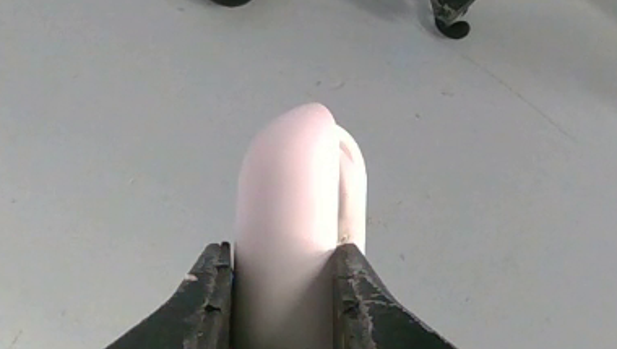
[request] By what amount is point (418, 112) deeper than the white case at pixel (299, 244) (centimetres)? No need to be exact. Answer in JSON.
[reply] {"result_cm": 30}
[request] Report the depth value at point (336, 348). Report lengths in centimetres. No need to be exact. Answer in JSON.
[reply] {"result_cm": 13}
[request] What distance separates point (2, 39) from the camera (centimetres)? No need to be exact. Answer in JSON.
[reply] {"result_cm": 37}
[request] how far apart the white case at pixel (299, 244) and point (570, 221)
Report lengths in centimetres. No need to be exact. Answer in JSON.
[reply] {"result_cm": 35}
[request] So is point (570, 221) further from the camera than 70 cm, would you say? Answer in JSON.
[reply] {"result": false}
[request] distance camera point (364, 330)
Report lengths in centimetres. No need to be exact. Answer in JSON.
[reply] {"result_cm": 10}
